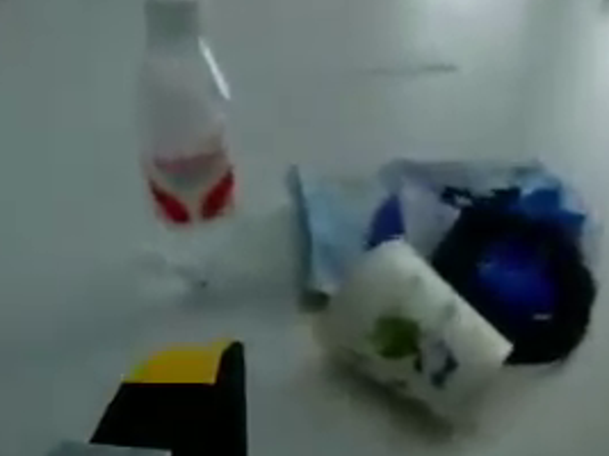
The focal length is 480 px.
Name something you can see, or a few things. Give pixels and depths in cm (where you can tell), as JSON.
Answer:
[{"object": "white paper cup", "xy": [413, 331], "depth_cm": 21.9}, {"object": "wide white tabletop", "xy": [12, 265]}, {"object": "blue plastic bag", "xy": [457, 201], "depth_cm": 30.5}, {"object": "coiled black cable", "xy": [518, 265]}, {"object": "clear plastic bottle", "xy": [181, 140]}]

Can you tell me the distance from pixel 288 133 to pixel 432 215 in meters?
0.18

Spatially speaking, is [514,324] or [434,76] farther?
[434,76]

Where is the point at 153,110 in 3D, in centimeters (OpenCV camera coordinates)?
(-7.4, -5.1, 22.0)

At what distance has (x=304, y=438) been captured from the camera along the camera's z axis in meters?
0.24

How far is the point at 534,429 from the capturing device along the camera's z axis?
0.23m

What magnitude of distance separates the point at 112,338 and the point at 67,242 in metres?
0.09

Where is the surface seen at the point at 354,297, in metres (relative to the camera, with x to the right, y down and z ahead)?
(0.023, 0.033, 0.231)

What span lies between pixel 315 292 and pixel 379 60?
36.3 cm

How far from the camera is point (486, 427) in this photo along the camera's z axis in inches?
9.23

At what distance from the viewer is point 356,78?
0.53 m

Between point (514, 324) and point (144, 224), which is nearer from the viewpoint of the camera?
point (514, 324)

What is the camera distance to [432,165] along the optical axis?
381 mm

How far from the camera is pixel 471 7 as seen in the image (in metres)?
0.77

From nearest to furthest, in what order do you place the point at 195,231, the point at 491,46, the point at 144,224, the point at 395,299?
the point at 395,299 < the point at 195,231 < the point at 144,224 < the point at 491,46

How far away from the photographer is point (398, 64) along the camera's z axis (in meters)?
0.56

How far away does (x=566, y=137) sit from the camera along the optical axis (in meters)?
0.45

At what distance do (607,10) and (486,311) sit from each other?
101.2cm
